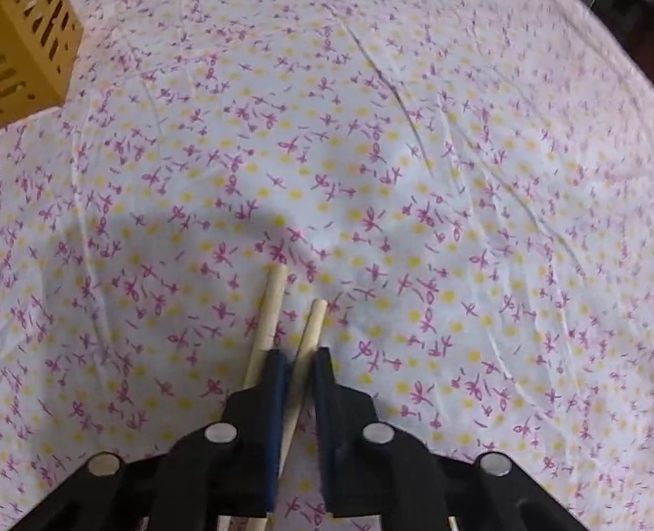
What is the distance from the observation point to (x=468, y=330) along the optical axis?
0.127 meters

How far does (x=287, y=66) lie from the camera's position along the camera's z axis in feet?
0.520

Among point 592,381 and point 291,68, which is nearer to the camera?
point 592,381

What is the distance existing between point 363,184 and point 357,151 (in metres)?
0.015

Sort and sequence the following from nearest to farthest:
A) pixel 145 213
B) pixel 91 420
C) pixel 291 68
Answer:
pixel 91 420, pixel 145 213, pixel 291 68

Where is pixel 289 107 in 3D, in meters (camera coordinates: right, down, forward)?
(-0.015, -0.066, 0.151)

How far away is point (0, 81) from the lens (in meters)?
0.121

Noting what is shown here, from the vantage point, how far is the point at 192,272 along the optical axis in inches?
5.10

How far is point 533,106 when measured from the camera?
6.31 inches

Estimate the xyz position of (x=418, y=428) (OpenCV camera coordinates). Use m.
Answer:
(0.031, 0.054, 0.117)

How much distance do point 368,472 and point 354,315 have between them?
6.3 cm

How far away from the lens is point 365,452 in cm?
7.3

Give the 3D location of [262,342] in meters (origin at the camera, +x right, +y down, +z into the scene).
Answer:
(-0.021, 0.025, 0.122)

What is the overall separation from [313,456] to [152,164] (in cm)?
12.6

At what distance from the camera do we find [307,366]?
12.0 centimetres

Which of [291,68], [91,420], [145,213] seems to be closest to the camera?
[91,420]

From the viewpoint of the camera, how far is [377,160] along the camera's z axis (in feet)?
0.472

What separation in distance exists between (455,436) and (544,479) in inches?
1.82

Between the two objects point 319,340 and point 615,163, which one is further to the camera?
point 615,163

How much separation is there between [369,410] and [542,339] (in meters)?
0.081

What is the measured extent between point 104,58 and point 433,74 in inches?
6.83

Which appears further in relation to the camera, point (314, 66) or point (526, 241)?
point (314, 66)

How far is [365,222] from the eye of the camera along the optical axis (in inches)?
5.37
